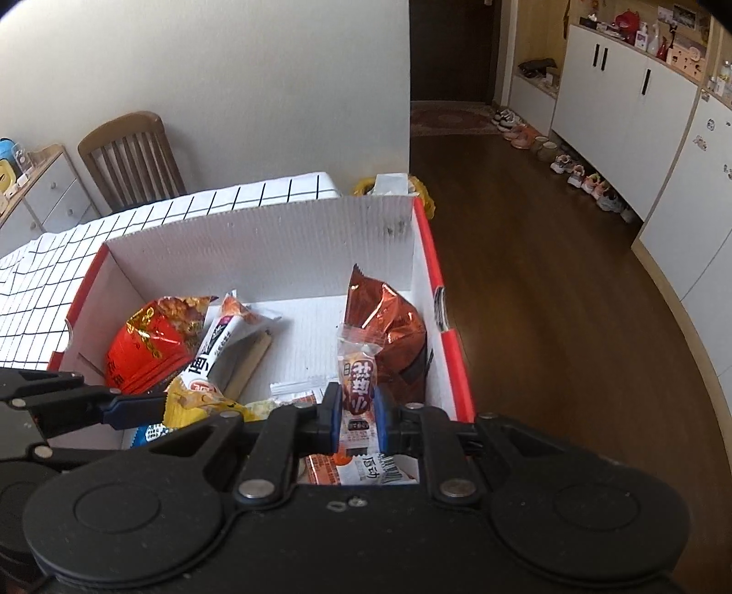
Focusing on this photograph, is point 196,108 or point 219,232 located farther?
point 196,108

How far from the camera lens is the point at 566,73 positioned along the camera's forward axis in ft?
4.36

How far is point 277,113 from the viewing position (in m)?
0.91

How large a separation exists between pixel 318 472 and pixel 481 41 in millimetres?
2816

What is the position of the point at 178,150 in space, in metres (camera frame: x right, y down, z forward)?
(-0.611, -0.544, 0.935)

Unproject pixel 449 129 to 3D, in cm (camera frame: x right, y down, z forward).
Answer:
(59.2, -121.5, 197.3)

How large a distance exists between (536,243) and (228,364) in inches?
56.73

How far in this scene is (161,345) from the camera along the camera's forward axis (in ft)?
0.68

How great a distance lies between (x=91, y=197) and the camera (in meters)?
0.96

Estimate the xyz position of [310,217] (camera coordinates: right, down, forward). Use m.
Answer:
(-0.035, -0.068, 0.236)

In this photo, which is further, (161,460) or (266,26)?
(266,26)

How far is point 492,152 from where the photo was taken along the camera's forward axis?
182.1 centimetres

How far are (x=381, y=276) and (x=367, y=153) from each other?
0.93 meters

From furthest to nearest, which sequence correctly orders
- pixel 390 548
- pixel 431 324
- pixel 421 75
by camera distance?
pixel 421 75 > pixel 431 324 > pixel 390 548

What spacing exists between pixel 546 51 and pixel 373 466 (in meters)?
2.86

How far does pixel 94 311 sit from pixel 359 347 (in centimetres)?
22.9

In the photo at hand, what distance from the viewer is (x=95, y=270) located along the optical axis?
0.713 ft

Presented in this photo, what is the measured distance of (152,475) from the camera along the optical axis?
0.174 ft

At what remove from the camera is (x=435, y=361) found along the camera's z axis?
0.18 m

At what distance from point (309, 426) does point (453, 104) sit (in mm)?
2787

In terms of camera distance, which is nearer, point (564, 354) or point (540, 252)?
point (564, 354)

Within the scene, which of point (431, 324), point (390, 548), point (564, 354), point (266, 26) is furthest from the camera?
point (564, 354)

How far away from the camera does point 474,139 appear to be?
192.3 cm
